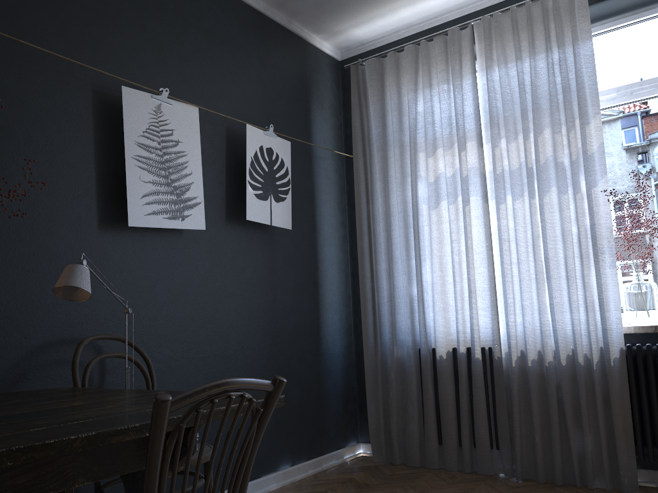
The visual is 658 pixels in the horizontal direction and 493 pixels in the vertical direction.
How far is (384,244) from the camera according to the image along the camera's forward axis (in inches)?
151

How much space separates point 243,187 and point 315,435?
1646 mm

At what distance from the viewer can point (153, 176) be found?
8.94ft

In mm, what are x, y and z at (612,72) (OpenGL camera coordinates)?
(1726, 1117, -3467)

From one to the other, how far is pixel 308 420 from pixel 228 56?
2.29 meters

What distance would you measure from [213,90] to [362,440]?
2.56 m

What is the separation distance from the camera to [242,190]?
3360mm

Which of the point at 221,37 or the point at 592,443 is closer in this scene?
the point at 592,443

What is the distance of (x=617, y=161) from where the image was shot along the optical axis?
3.42m

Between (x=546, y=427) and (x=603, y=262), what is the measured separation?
0.96 metres

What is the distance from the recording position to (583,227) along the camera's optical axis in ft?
10.1

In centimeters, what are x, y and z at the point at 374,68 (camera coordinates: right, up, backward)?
(32, 131, -400)

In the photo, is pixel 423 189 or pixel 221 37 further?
pixel 423 189

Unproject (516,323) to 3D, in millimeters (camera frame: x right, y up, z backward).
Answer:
(1085, -396, -3300)

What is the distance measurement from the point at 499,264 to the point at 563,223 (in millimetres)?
430

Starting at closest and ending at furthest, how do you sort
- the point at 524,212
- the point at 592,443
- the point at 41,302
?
the point at 41,302 → the point at 592,443 → the point at 524,212

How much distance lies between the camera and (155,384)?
2.50 meters

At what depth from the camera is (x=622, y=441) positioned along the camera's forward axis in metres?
2.91

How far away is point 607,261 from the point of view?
3.04m

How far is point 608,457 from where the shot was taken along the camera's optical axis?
9.68 ft

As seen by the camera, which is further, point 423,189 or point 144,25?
point 423,189

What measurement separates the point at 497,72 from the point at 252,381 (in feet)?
9.81

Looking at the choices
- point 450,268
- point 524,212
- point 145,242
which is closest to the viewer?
point 145,242
